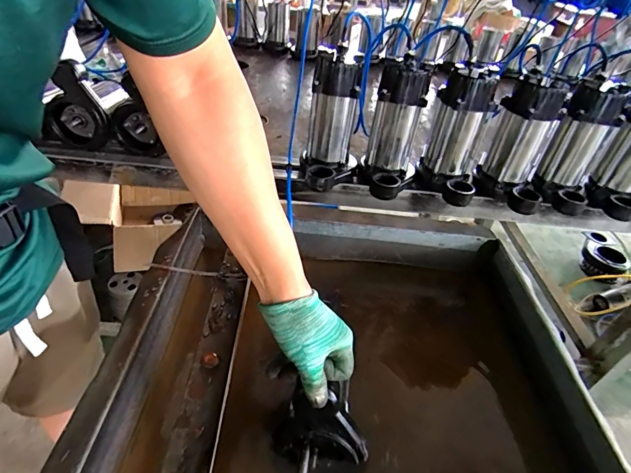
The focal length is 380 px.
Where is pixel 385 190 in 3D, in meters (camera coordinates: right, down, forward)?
(0.133, -0.087, 0.722)

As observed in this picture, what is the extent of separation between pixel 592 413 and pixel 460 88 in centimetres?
53.9

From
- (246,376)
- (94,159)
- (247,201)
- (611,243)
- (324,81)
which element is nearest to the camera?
(247,201)

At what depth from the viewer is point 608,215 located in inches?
30.97

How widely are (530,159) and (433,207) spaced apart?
22.2 cm

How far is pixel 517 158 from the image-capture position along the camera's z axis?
0.760 meters

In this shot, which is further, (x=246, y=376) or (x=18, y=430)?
(x=18, y=430)

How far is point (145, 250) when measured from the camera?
1388 millimetres

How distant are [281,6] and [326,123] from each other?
96.2 centimetres

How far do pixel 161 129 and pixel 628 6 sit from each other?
1.117 meters

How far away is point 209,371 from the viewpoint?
43.0 centimetres

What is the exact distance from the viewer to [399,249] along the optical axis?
72.2cm

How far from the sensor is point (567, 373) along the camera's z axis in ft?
1.619

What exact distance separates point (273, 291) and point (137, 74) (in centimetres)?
24.3

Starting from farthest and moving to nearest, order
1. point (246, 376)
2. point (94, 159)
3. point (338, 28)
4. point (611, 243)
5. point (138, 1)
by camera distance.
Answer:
point (611, 243), point (338, 28), point (94, 159), point (246, 376), point (138, 1)

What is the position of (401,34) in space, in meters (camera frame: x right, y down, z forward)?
(0.314, -0.740, 1.385)

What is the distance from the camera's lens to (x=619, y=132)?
0.774m

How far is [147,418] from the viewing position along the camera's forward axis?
580 mm

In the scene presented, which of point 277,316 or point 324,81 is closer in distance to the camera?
point 277,316

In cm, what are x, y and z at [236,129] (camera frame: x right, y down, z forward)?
(-7.7, -10.4, 36.6)

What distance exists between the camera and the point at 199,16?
30.5 cm

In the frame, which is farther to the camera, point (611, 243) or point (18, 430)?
point (611, 243)

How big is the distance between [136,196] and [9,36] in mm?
1440
